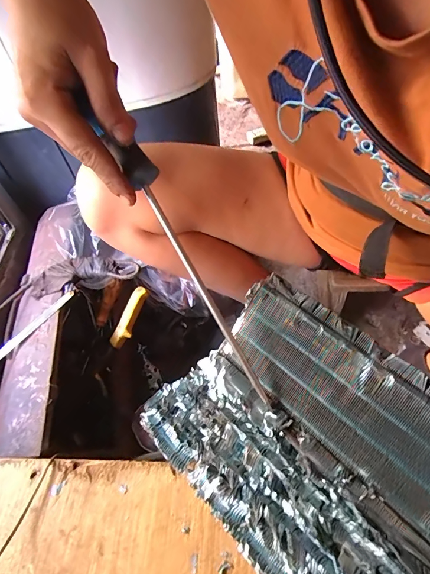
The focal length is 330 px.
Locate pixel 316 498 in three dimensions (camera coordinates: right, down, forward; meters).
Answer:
(0.068, 0.142, 0.223)

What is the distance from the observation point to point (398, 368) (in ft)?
0.735

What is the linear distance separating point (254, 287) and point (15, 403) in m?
0.347

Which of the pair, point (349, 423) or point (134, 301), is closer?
point (349, 423)

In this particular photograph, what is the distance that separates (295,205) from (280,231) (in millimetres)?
45

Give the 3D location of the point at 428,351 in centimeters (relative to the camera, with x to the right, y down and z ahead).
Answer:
(33.4, 10.1, 51.6)

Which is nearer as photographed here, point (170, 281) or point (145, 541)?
point (145, 541)

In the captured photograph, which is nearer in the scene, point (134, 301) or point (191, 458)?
point (191, 458)

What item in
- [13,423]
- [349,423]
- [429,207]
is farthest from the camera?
[13,423]

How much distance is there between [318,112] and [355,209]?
13.7 centimetres

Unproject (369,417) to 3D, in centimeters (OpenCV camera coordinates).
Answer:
(10.4, 8.8, 22.3)

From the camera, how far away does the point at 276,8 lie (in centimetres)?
20.7

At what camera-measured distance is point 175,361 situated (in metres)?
0.617

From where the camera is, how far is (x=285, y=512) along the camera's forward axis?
0.218 meters

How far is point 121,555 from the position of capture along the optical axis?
22.7cm

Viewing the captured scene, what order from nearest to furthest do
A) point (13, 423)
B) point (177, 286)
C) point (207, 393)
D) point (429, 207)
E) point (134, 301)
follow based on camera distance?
point (429, 207) < point (207, 393) < point (13, 423) < point (134, 301) < point (177, 286)

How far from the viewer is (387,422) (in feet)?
0.717

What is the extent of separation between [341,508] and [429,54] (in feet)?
0.874

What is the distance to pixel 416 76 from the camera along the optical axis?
0.174 m

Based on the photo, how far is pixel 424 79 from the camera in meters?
0.170

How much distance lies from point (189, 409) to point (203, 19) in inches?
25.14

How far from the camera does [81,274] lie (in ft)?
1.659

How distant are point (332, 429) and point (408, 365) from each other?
6.8 centimetres
